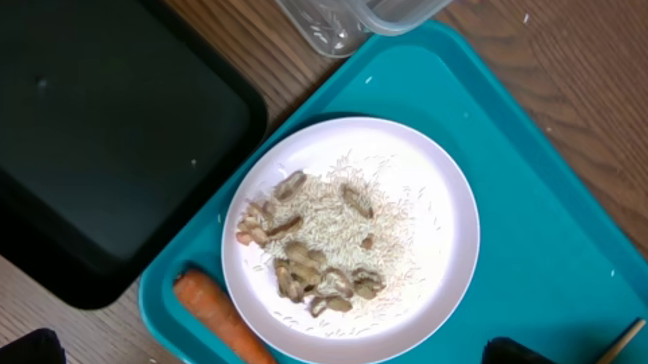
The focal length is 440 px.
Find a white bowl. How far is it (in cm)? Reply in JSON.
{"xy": [390, 150], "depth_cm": 31.3}
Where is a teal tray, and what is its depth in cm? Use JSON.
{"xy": [566, 283], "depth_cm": 35.3}
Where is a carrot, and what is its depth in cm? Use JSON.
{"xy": [201, 297], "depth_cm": 30.7}
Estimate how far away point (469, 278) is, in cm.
32.4
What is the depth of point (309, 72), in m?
0.305
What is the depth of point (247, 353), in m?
0.325
